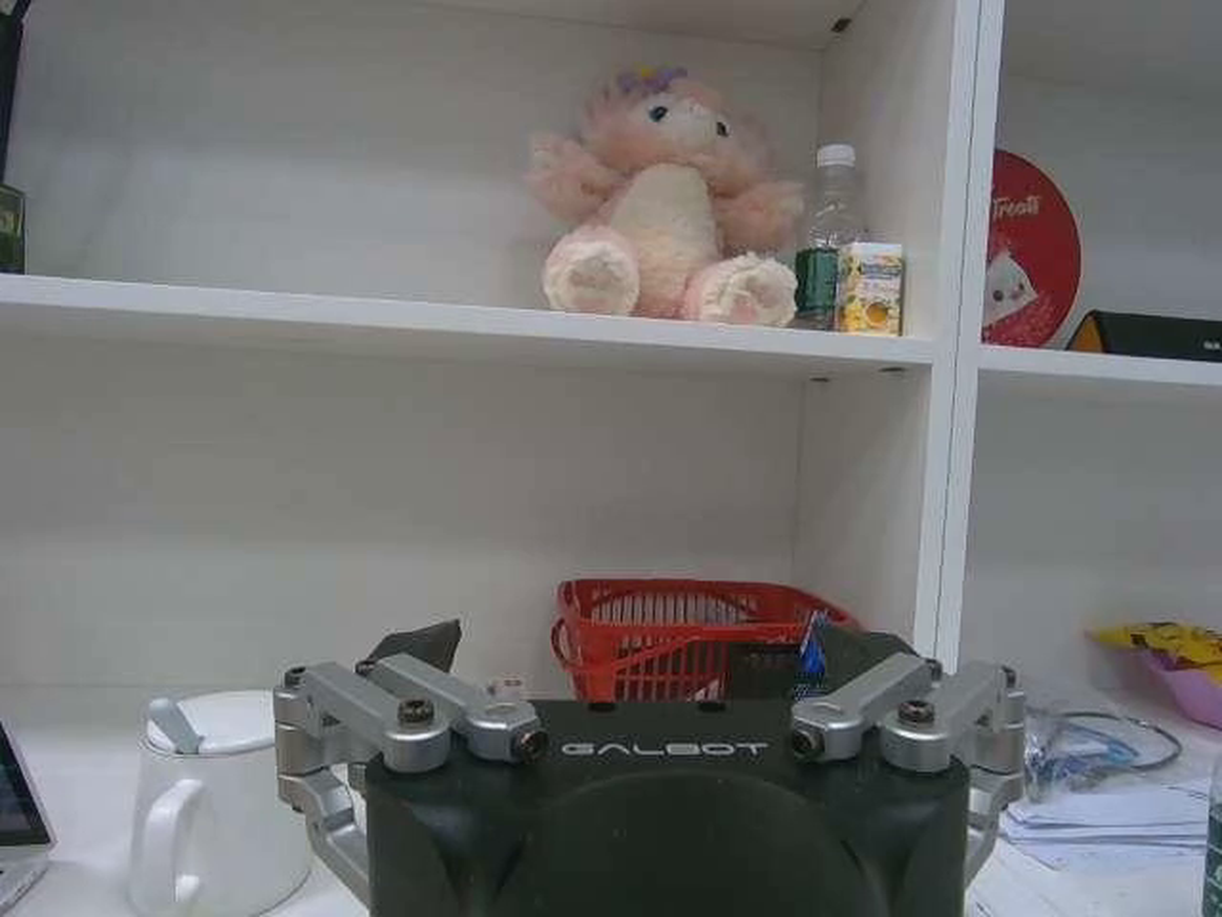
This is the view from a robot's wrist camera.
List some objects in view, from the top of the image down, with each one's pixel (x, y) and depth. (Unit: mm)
pink plush toy: [673, 201]; 632 mm
clear plastic bottle: [835, 222]; 641 mm
yellow juice box: [869, 274]; 587 mm
black box: [1098, 331]; 736 mm
red plastic basket: [652, 639]; 586 mm
yellow snack bag: [1194, 646]; 760 mm
pink bowl: [1198, 694]; 731 mm
white mug: [214, 837]; 377 mm

